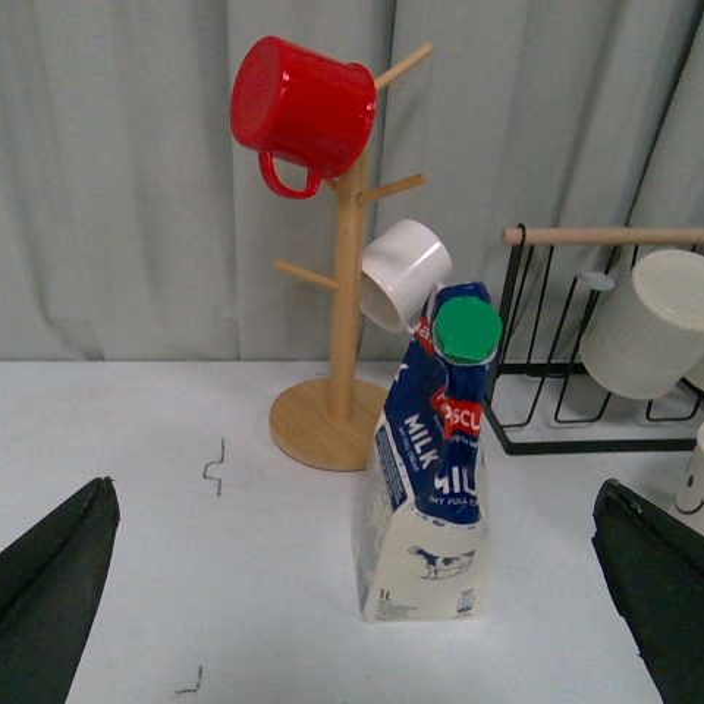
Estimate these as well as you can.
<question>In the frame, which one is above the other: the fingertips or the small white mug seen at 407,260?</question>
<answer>The small white mug seen at 407,260.</answer>
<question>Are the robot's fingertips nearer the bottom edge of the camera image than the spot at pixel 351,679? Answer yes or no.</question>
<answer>No.</answer>
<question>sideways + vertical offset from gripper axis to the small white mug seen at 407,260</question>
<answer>Right: 0.08 metres and down: 0.09 metres.</answer>
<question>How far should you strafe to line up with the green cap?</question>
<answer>Right: 0.07 metres.</answer>
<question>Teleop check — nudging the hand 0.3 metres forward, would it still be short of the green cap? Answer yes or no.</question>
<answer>No.</answer>
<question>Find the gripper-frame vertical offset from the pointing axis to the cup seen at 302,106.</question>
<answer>Up: 0.03 metres.</answer>
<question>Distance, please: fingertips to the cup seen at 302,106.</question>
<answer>~0.29 metres.</answer>
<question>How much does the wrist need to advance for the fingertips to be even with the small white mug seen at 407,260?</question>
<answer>~0.36 metres.</answer>
